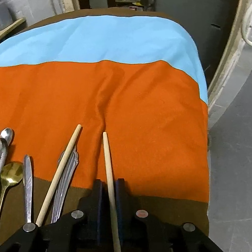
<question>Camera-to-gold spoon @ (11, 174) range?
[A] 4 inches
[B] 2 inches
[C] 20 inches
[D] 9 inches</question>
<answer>A</answer>
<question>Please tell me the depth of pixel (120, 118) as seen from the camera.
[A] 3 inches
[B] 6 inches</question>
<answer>B</answer>
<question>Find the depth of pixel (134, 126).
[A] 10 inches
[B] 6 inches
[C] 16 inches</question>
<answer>B</answer>
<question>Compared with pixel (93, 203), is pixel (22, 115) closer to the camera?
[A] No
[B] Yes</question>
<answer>A</answer>
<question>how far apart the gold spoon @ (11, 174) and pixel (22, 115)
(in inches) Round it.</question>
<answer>3 inches</answer>
